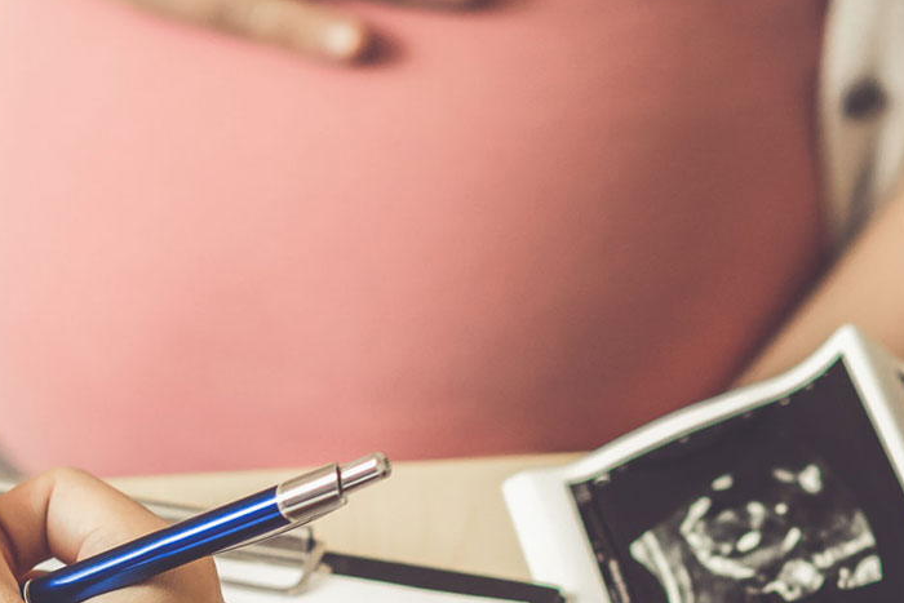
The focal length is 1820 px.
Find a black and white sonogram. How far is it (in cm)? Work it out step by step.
Location: (758, 541)
Edge pixels: (616, 601), (900, 482)
Apparent size = sqrt((900 - 616)^2 + (601 - 482)^2) = 308 px
Real size: about 7.8 cm
Distance from the camera = focal length * real size / apparent size = 1820 * 7.8 / 308 = 46.1 cm
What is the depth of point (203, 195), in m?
0.585
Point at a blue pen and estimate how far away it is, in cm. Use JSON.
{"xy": [176, 546], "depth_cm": 39.2}
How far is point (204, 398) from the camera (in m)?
0.607
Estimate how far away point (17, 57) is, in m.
0.632
